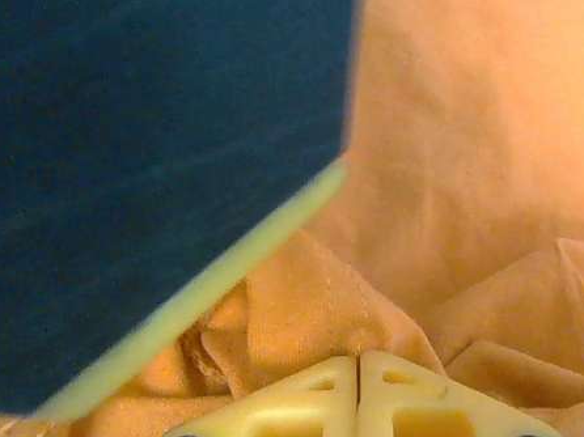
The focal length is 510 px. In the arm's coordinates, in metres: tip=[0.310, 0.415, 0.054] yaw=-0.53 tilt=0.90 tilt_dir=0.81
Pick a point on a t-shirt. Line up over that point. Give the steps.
T-shirt: pixel (561, 110)
Spot straight below the gripper: (324, 390)
Error right in the image ≈ 0.080 m
Error up in the image ≈ 0.087 m
Image right, in the arm's axes = (cos(yaw), sin(yaw)) = (cos(-0.53), sin(-0.53)) = (0.863, -0.506)
Image up, in the arm's axes = (-sin(yaw), cos(yaw)) = (0.506, 0.863)
Move = error right · image right + error up · image up = 0.080 · (0.863, -0.506) + 0.087 · (0.506, 0.863) = (0.113, 0.035) m
New position = tip + move = (0.310, 0.415) + (0.113, 0.035) = (0.423, 0.450) m
Distance to move = √(0.113² + 0.035²) = 0.118 m
Lined up before moving (within 0.02 m)? 0.118 ≥ 0.02, so no
